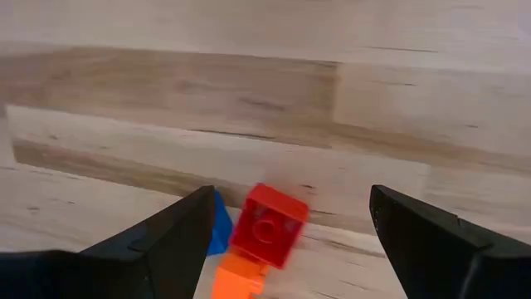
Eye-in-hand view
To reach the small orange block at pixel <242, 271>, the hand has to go left.
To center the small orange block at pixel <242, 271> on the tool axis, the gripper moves 0.025 metres to the left and 0.054 metres down.
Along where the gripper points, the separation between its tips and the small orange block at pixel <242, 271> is 0.016 metres.
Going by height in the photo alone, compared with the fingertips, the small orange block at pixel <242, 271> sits lower.
